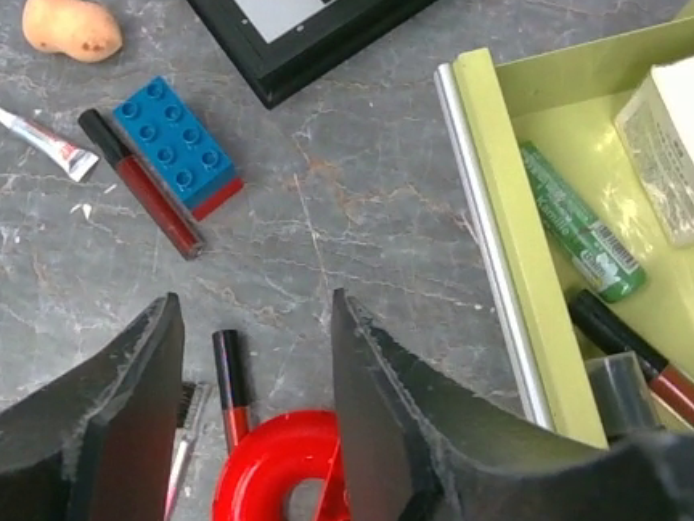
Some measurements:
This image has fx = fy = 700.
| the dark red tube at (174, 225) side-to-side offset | Left by 4.5 cm. |
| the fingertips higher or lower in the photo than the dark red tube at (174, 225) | Lower. |
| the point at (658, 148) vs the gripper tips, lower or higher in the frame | Higher. |
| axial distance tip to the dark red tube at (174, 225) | 15.2 cm. |
